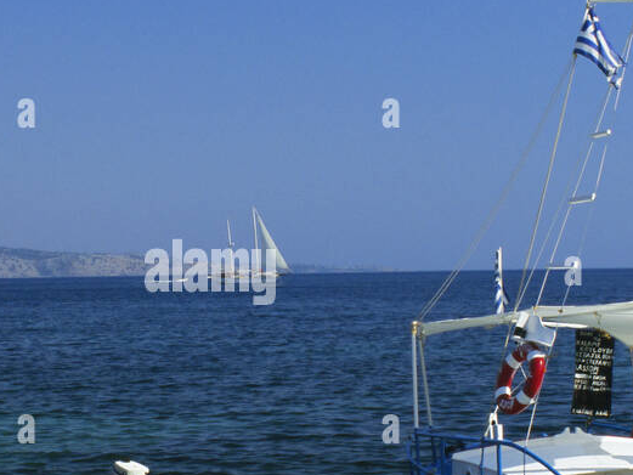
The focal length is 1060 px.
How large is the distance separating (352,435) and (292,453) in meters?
3.96

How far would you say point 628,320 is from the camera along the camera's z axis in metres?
19.2

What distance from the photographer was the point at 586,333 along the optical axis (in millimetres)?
19890

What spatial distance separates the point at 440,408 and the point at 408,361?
22250 millimetres

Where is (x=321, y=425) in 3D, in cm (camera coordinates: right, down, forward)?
(17, 701, 3904)

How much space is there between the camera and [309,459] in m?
32.4

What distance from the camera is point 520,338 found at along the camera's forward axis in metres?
16.9

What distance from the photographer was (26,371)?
202ft

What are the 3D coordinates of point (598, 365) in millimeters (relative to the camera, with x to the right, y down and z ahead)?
(4973, 2297, 19238)

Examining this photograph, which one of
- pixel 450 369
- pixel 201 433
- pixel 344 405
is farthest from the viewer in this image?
pixel 450 369

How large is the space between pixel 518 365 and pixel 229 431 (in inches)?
883

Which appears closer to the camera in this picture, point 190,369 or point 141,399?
point 141,399

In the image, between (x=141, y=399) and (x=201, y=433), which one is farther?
(x=141, y=399)

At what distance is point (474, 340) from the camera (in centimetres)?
8110

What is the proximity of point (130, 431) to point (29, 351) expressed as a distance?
4101cm

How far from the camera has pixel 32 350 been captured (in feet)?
254

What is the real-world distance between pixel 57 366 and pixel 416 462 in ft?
160

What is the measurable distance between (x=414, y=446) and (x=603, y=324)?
161 inches

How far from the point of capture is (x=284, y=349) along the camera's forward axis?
7593 cm

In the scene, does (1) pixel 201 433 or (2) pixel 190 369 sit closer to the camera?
(1) pixel 201 433

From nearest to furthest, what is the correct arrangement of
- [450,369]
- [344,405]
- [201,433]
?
[201,433], [344,405], [450,369]

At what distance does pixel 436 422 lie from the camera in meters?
41.1

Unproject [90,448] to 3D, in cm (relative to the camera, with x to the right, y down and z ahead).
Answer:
(-757, 709, 3449)
